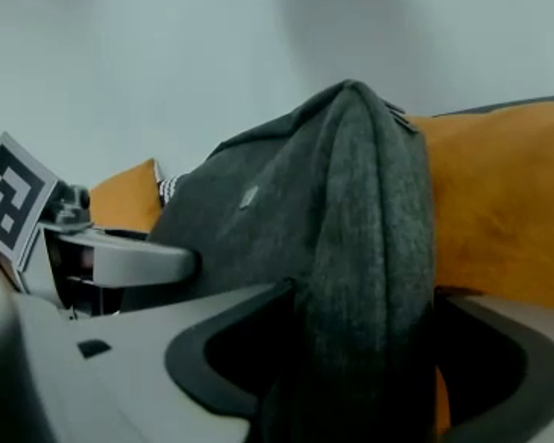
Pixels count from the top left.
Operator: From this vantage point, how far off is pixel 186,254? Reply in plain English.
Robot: Looks like 18.1 cm.
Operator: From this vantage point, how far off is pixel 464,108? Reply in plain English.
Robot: Looks like 22.5 cm.
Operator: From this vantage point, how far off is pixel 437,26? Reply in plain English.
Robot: Looks like 19.1 cm.
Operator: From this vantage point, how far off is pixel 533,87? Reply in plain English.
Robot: Looks like 14.1 cm.
